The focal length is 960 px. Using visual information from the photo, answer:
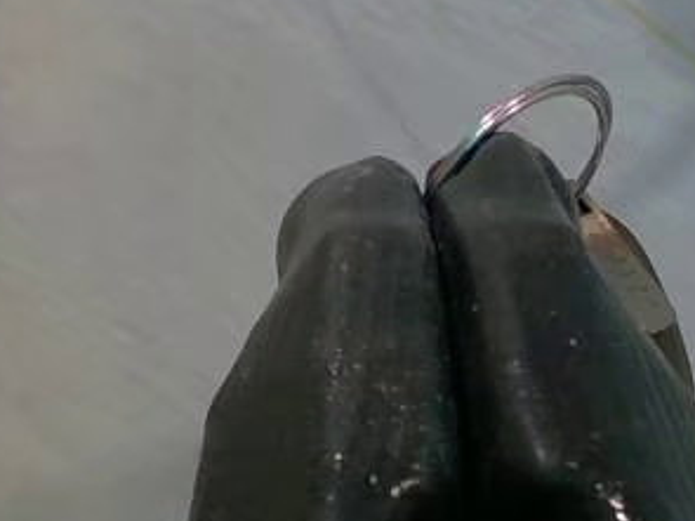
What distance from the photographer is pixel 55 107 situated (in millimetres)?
224

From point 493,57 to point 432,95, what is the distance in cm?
1.4

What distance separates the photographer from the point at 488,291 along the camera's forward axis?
7.0cm

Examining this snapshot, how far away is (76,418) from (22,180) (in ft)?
0.192

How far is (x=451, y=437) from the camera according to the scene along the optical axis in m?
0.063

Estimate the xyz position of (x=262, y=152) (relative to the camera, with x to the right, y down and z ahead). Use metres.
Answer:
(-0.017, -0.022, 0.194)

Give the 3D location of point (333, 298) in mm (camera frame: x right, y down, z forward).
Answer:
(-1, 3, 69)

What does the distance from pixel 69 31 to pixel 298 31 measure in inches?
2.54

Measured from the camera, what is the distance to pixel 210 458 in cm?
6.5

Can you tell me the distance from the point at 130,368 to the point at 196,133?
5.6cm

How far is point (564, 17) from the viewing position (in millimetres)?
157

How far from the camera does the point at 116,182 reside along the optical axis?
8.50 inches

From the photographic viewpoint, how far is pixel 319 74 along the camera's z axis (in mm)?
185

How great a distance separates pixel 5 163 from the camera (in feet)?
0.773

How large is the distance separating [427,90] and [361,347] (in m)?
0.115

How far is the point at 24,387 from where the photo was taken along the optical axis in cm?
23.9

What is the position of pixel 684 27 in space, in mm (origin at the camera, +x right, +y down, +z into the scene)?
(52, -36, 145)
